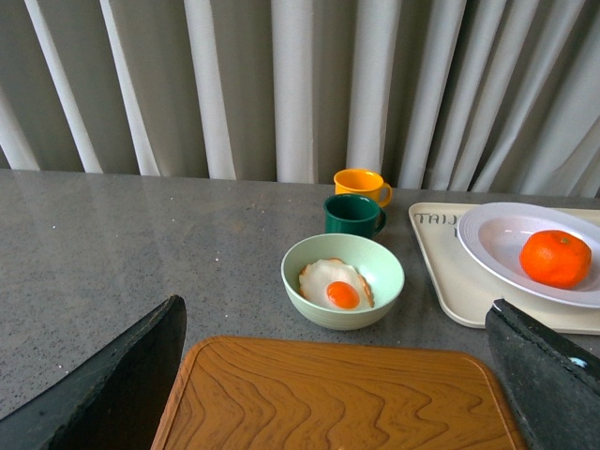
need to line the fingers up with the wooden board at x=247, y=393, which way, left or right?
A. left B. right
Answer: A
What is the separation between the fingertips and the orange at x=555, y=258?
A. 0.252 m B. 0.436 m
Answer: B
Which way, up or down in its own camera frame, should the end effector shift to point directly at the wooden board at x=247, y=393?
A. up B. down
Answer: B
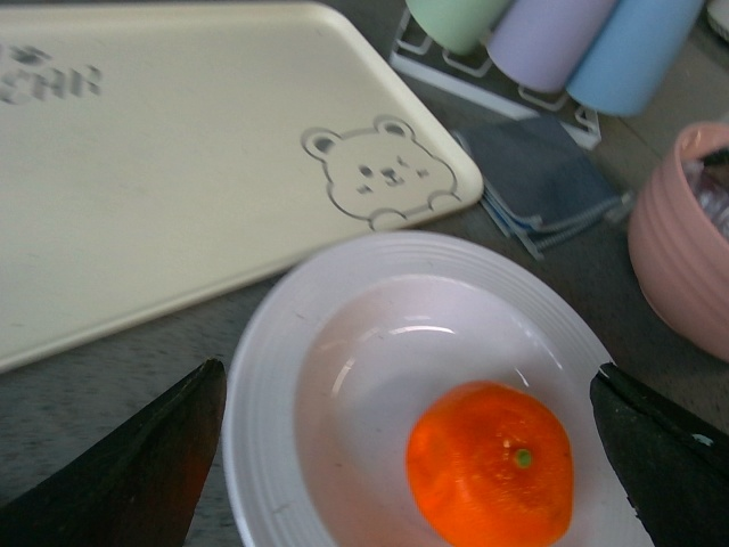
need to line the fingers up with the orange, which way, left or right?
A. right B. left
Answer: A
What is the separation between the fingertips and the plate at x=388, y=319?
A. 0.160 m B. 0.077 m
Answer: A
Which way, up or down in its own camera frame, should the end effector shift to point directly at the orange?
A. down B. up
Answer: A
